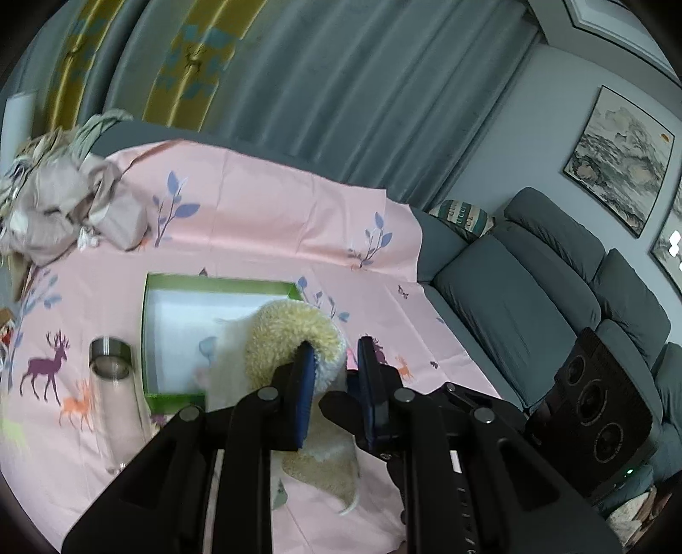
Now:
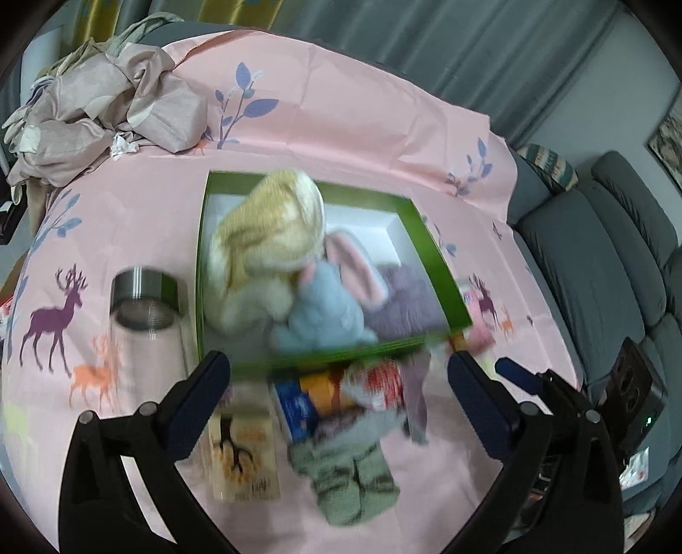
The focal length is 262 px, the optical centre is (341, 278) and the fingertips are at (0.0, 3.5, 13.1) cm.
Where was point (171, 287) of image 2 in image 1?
[126, 350]
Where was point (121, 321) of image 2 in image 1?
[95, 370]
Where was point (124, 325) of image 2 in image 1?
[97, 373]
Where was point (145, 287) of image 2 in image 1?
[111, 349]
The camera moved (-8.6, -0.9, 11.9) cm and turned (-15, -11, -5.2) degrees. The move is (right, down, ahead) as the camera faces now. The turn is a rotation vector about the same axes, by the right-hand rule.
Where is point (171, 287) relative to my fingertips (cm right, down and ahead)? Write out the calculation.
Same point in image 1: (126, 350)
Lens distortion: too large to triangulate
Estimated depth ≈ 17.4 cm
Right of the camera ≈ -13.3 cm
Down from the camera ≈ 0.7 cm
From the fingertips = (right, down, depth) - fingertips = (-13.3, 0.7, 17.4) - (0.0, 3.5, 13.1) = (-13.3, -2.8, 4.3) cm
If I closed now, would that point be between the fingertips? no
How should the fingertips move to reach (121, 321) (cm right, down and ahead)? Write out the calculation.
Same point in image 1: (95, 370)
Lens distortion: too large to triangulate
Estimated depth ≈ 15.7 cm
Right of the camera ≈ -18.2 cm
Down from the camera ≈ 3.5 cm
From the fingertips = (right, down, depth) - fingertips = (-18.2, 3.5, 15.7) - (0.0, 3.5, 13.1) = (-18.2, 0.0, 2.6) cm
If I closed now, would that point be between the fingertips? no
